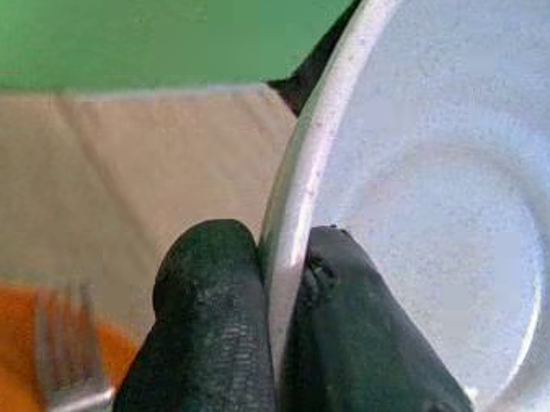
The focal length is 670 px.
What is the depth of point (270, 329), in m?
0.07
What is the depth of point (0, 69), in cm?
31.3
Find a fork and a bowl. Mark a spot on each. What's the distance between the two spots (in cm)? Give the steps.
Fork: at (75, 362), depth ≈ 26.0 cm
Bowl: at (500, 224), depth ≈ 14.5 cm
Difference in the image plane ≈ 12.8 cm
Depth difference = 26.0 - 14.5 = 11.5 cm
Total distance = √(difference in the image plane² + depth difference²) = √(12.8² + 11.5²) = 17.2 cm
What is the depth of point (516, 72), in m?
0.13
